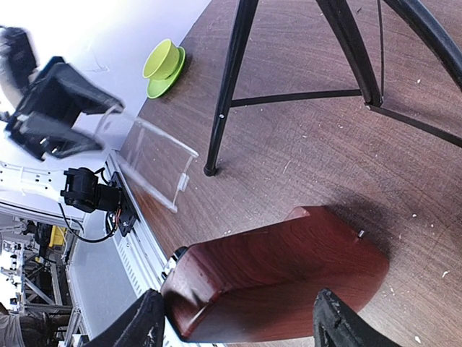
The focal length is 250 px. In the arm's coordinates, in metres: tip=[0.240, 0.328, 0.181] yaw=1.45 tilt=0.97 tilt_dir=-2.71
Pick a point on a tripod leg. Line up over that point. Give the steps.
Tripod leg: pixel (233, 70)
Where the gripper would land: (238, 303)
Offset right in the picture ≈ -0.022 m
Offset up in the picture ≈ 0.155 m
Picture right, in the arm's axes = (cos(yaw), sin(yaw)) = (cos(1.45), sin(1.45)) = (0.121, 0.993)
Picture up, in the arm's axes = (-sin(yaw), cos(yaw)) = (-0.993, 0.121)
Move = offset right · picture right + offset up · picture up = -0.022 · (0.121, 0.993) + 0.155 · (-0.993, 0.121) = (-0.157, -0.003) m
Goal = tip + move = (0.240, 0.328) + (-0.157, -0.003) = (0.083, 0.325) m
Distance to move = √((-0.157)² + (-0.003)²) = 0.157 m
Already lined up (within 0.02 m)? 0.157 ≥ 0.02, so no
